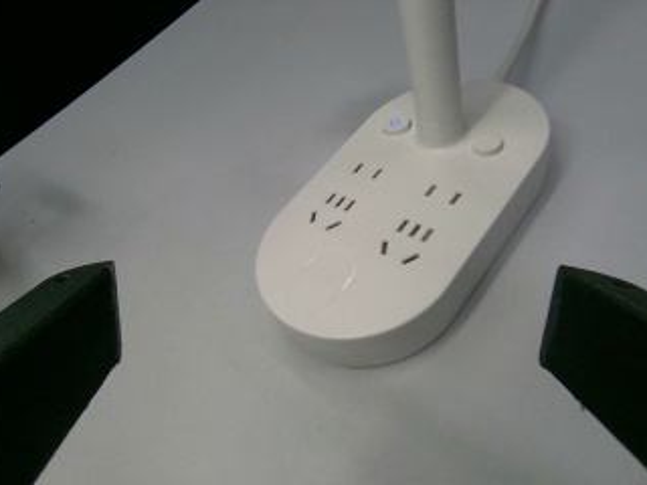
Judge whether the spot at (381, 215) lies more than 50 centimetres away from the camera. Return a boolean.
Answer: False
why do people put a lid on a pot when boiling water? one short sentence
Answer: it keeps the heat in so the water boils faster.
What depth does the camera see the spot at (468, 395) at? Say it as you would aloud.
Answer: Eighteen centimetres.
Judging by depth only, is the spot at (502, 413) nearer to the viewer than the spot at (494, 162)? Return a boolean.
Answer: True
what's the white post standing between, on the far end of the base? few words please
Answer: two round buttons
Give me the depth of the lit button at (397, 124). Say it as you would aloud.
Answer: Twenty-five centimetres.
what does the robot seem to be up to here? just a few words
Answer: reaching toward a white power strip
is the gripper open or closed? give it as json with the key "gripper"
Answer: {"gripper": "open"}
